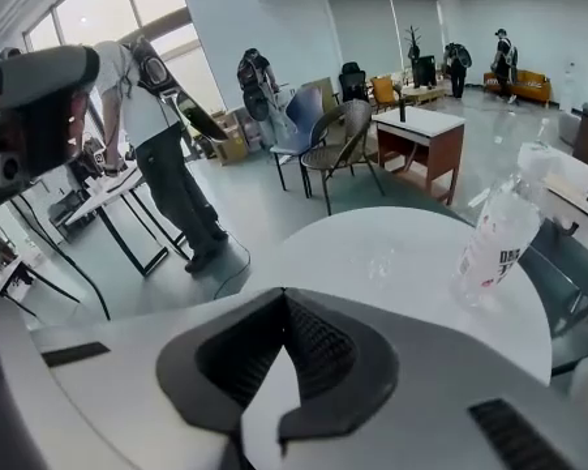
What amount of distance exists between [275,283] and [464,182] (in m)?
2.271

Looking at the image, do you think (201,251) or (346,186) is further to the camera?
(346,186)

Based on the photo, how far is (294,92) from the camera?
2.895 m

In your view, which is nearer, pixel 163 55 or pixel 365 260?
pixel 365 260

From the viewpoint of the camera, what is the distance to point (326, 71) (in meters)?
2.957

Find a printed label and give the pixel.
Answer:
(501,235)

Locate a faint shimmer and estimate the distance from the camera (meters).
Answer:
(382,273), 0.320 meters

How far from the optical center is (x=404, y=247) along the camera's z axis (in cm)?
33.8

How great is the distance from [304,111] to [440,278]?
1.702 meters

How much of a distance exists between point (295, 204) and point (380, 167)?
903mm

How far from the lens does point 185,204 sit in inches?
47.55

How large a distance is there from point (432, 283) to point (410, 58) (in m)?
5.338

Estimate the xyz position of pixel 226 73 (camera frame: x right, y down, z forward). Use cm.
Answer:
(-120.5, -277.6, 259.9)

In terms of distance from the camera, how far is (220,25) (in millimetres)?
2007

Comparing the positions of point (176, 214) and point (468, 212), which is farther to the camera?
point (468, 212)

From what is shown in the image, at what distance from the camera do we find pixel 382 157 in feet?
5.462

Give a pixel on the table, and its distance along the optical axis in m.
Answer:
(330, 255), 0.371 m

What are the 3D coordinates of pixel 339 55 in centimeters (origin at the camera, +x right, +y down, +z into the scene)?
(95.2, -344.6, 280.5)

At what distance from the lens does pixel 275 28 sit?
2.239m

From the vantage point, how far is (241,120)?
9.116ft
